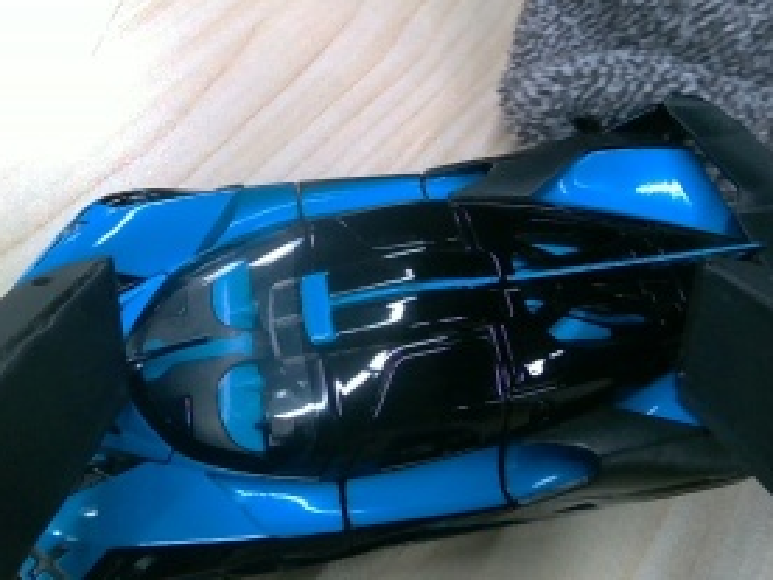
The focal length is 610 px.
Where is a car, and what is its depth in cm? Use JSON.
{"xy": [401, 334], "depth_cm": 9.0}
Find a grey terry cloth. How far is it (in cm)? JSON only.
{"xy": [681, 7], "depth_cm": 12.4}
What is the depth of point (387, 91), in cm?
16.2
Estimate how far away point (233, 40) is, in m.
0.17
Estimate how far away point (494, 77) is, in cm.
16.6
